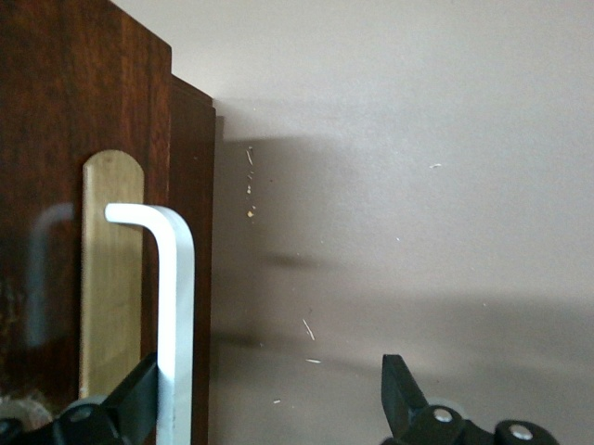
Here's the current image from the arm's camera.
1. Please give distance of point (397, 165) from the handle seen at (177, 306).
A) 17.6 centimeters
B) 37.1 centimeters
A
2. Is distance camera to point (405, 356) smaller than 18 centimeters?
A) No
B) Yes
A
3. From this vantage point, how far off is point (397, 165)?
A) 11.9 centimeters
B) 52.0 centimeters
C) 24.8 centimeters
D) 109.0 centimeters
C
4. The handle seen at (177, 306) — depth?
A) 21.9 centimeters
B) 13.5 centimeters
B
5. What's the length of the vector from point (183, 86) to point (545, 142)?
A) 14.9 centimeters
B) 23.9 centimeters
B
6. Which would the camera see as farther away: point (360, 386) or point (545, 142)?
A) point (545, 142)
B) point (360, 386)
B
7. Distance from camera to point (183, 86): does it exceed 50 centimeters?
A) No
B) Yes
A
